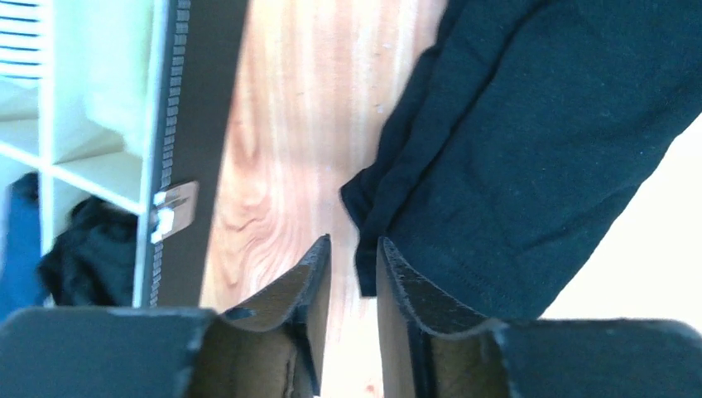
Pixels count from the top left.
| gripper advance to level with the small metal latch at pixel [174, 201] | 0.027 m |
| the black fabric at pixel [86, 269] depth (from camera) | 0.169 m |
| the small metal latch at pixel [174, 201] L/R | Left |
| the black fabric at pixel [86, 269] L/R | Left |
